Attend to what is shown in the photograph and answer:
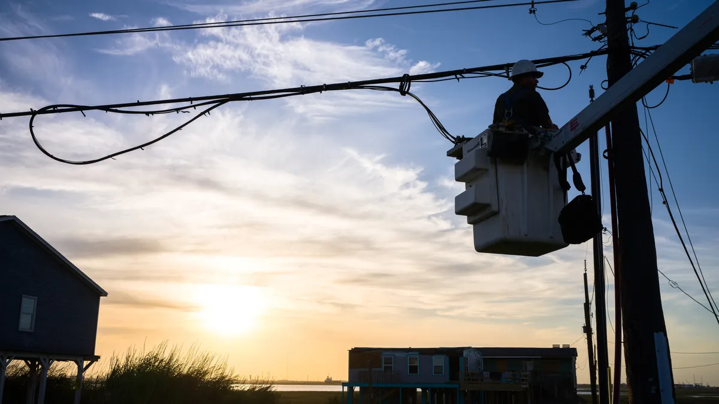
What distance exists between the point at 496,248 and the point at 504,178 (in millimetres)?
475

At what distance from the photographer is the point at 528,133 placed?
4.65m

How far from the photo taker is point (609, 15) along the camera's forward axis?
9.09 m

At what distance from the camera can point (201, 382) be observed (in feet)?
112

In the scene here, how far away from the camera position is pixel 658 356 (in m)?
7.51

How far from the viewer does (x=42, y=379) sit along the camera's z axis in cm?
2988

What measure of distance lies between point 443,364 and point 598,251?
113 ft

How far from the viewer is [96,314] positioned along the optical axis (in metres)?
34.1

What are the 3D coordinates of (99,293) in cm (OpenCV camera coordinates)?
(-1384, 487, 3444)

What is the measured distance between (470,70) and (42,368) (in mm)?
28204

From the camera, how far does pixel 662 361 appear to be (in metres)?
7.48

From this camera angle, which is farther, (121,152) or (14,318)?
(14,318)

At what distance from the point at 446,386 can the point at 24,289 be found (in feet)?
90.9

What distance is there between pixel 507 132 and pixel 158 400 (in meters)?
30.7

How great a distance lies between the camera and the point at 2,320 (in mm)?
28203

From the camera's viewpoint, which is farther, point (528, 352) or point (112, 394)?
point (528, 352)

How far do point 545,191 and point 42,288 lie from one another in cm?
3116

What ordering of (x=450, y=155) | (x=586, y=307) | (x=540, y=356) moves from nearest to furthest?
1. (x=450, y=155)
2. (x=586, y=307)
3. (x=540, y=356)

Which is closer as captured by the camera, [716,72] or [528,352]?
[716,72]

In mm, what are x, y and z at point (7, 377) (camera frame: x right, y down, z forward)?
(-17608, 8782, 32406)

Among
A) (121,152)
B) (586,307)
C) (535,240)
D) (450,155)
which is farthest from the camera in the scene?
(586,307)

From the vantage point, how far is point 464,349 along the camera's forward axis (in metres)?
46.5

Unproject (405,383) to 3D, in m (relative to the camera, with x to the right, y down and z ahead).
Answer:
(3.26, 12.80, 45.53)
